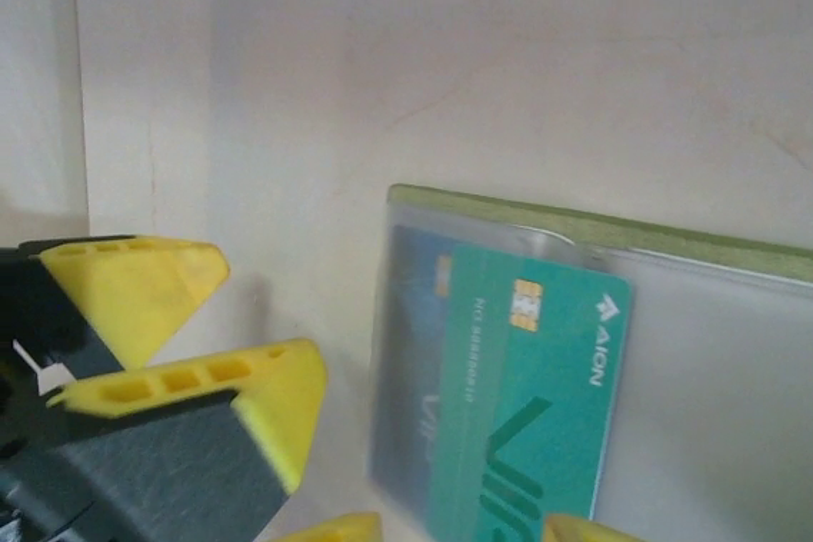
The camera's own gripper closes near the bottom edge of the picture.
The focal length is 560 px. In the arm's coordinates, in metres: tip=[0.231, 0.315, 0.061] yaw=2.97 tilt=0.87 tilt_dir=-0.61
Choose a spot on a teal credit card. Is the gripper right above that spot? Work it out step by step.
Teal credit card: at (529, 425)
Where the gripper would land: (612, 471)
Gap right in the picture ≈ -0.023 m
Gap up in the picture ≈ 0.006 m
Picture right, in the arm's axes = (cos(yaw), sin(yaw)) = (cos(2.97), sin(2.97)) = (-0.985, 0.171)
Picture up, in the arm's axes = (-sin(yaw), cos(yaw)) = (-0.171, -0.985)
Move = gap right × picture right + gap up × picture up = -0.023 × (-0.985, 0.171) + 0.006 × (-0.171, -0.985) = (0.022, -0.010) m
New position = tip + move = (0.231, 0.315) + (0.022, -0.010) = (0.253, 0.305) m
Distance to move = √(0.022² + (-0.010)²) = 0.024 m
Lined up (within 0.02 m)? 0.024 ≥ 0.02, so no
